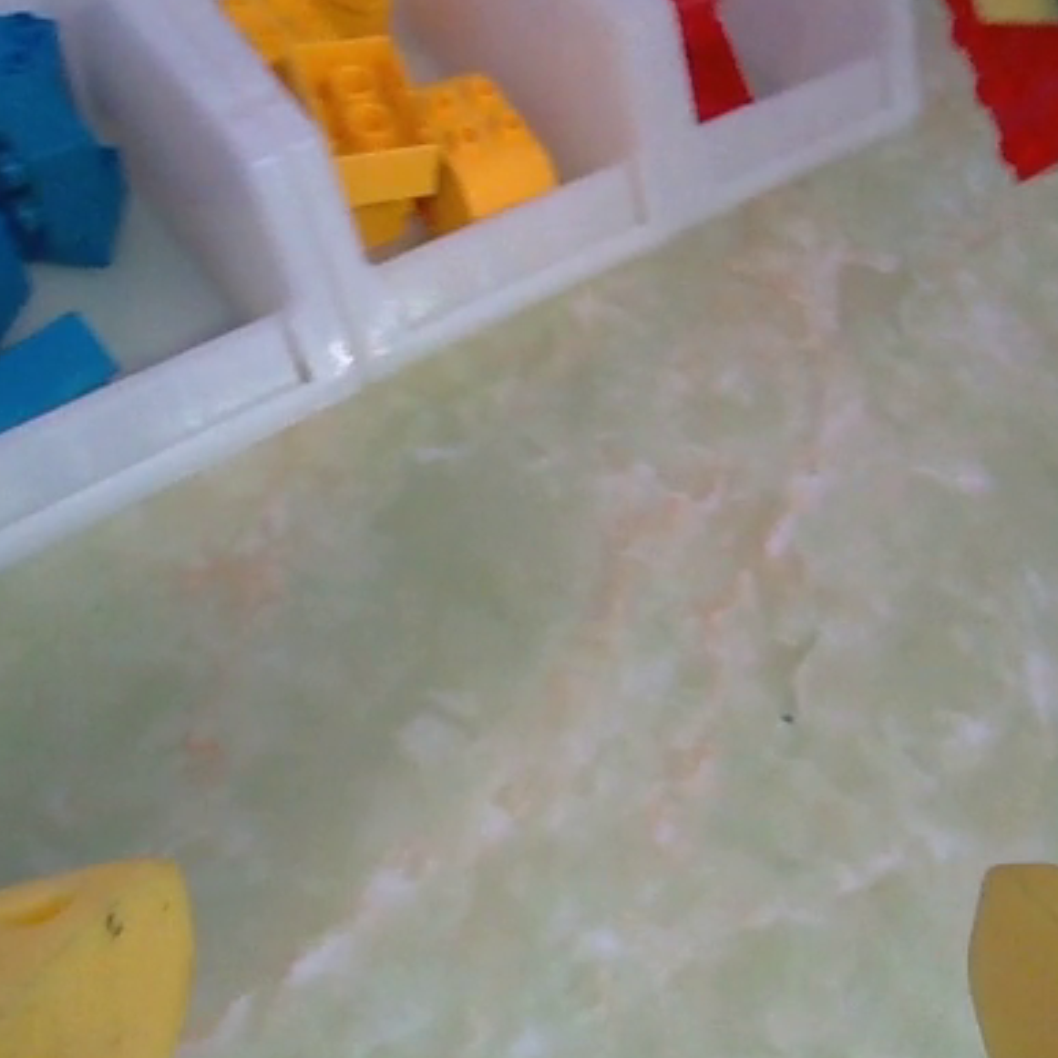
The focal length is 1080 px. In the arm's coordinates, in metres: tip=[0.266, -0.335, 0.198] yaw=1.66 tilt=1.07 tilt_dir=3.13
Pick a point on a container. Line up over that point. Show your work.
Container: at (323, 313)
Where the gripper would land: (436, 1042)
Gap right in the image ~ -0.047 m
Gap up in the image ~ 0.168 m
Image right, in the arm's axes = (cos(yaw), sin(yaw)) = (cos(1.66), sin(1.66)) = (-0.089, 0.996)
Image up, in the arm's axes = (-sin(yaw), cos(yaw)) = (-0.996, -0.089)
Move = gap right * image right + gap up * image up = -0.047 * (-0.089, 0.996) + 0.168 * (-0.996, -0.089) = (-0.163, -0.062) m
Target = tip + move = (0.266, -0.335) + (-0.163, -0.062) = (0.103, -0.397) m
Length of the move = sqrt((-0.163)**2 + (-0.062)**2) = 0.174 m
Already lined up (within 0.02 m)? 0.174 >= 0.02, so no
